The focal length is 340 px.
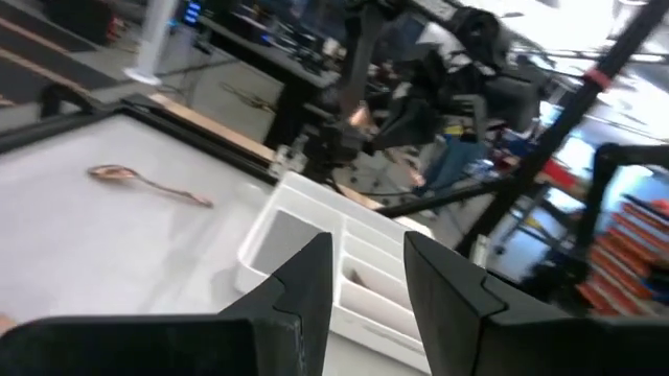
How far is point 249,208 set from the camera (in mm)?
554

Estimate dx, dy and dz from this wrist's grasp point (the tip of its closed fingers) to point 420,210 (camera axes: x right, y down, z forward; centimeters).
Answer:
(16.6, 2.1, 60.7)

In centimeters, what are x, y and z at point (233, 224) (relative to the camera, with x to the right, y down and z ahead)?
(-15.2, 4.8, 49.8)

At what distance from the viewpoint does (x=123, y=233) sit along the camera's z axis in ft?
1.257

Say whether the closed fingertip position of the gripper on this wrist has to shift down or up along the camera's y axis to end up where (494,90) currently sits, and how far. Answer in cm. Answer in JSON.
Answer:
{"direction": "up", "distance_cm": 14.9}

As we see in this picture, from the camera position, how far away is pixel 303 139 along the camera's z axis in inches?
26.50

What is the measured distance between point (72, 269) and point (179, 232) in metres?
0.125

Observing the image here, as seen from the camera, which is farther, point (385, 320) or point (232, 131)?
point (232, 131)

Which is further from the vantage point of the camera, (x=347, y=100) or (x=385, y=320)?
(x=347, y=100)

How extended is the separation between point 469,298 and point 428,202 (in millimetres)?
667

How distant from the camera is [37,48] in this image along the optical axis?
8.408 ft

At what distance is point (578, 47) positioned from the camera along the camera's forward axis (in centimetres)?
377.7

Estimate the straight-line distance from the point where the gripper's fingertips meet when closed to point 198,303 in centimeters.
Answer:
30.6

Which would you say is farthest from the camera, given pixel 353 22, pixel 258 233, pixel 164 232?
pixel 353 22

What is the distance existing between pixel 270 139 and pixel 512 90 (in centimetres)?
92.0

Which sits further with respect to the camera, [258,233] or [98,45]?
[98,45]

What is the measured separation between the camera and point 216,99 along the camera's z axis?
3373 mm

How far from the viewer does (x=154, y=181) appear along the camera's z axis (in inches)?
19.24

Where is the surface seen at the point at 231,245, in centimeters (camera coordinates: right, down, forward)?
(-14.2, 7.3, 45.5)

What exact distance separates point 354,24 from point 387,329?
0.478 m

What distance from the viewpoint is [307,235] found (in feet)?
1.834

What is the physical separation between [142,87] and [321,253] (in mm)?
3480

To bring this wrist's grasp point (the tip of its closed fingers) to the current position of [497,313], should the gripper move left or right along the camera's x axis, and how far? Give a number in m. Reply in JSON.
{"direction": "right", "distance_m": 0.018}

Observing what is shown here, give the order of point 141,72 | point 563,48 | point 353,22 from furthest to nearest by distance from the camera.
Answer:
point 563,48 → point 141,72 → point 353,22

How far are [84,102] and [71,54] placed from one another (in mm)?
3043

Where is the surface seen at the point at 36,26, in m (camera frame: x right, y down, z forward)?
(-2.590, -1.418, 2.888)

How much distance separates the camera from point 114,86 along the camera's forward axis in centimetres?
268.7
